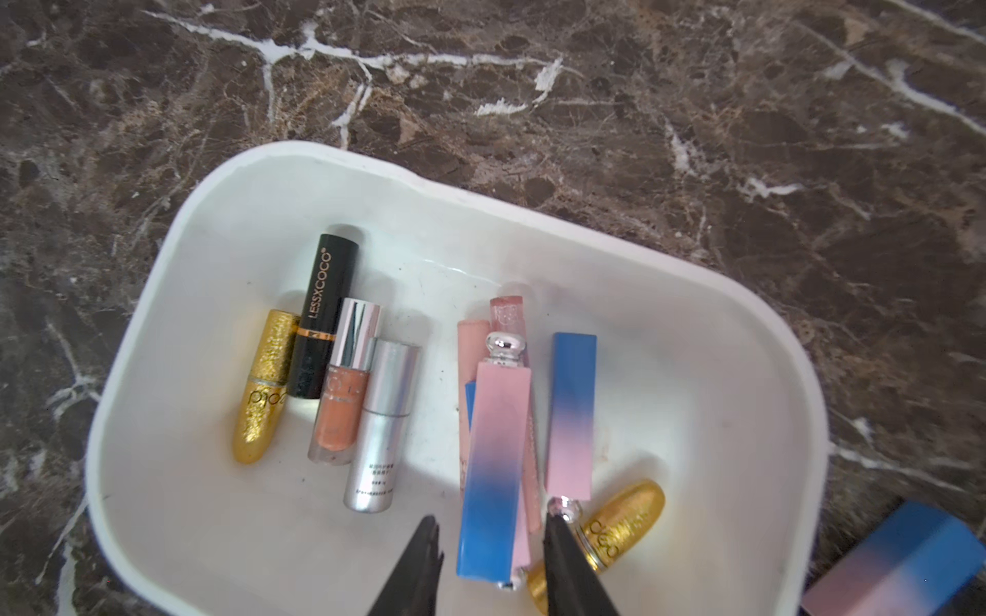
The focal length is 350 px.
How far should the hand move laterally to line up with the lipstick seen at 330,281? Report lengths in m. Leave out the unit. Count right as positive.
-0.082
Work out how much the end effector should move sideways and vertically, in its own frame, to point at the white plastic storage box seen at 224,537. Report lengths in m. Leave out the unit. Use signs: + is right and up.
[-0.113, -0.058]
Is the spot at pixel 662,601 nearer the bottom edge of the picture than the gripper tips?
Yes.
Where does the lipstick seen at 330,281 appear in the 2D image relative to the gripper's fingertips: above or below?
Above.
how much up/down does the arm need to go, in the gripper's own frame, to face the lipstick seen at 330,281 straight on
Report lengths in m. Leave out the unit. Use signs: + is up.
0.021
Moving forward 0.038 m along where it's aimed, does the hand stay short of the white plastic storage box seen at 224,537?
No.
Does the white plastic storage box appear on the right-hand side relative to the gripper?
No.
